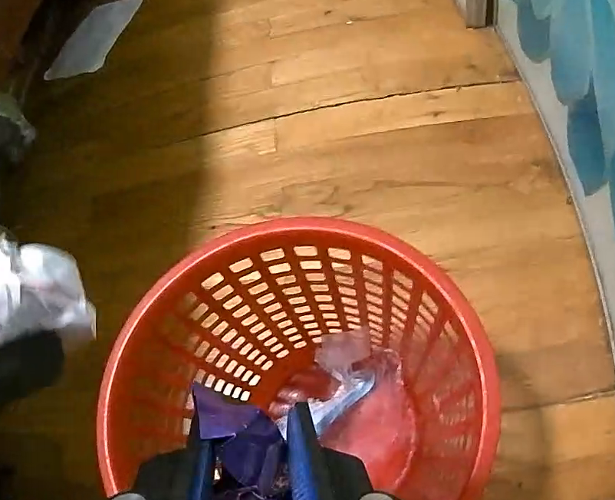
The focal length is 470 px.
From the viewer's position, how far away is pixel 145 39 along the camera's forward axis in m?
0.88

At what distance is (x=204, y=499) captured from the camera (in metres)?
0.08

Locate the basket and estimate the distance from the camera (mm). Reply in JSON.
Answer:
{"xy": [402, 298], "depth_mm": 342}

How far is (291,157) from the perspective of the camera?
2.172 feet

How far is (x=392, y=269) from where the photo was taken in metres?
0.32

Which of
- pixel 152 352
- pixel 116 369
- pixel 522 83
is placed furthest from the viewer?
pixel 522 83

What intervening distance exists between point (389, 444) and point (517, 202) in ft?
1.10

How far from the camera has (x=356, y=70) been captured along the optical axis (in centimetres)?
70.8

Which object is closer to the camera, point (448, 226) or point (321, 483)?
point (321, 483)

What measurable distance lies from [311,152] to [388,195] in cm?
13.0

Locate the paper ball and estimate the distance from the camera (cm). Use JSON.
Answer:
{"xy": [12, 294], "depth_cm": 12.3}

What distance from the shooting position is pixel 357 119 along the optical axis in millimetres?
666

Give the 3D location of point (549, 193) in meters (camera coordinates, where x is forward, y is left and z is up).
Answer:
(0.556, -0.315, 0.079)

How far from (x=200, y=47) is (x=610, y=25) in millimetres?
699

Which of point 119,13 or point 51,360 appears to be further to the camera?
point 119,13

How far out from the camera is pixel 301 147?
665 mm

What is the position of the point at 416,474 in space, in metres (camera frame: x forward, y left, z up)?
(0.422, -0.113, -0.217)

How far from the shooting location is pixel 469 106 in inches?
25.04

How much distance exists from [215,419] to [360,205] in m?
0.52
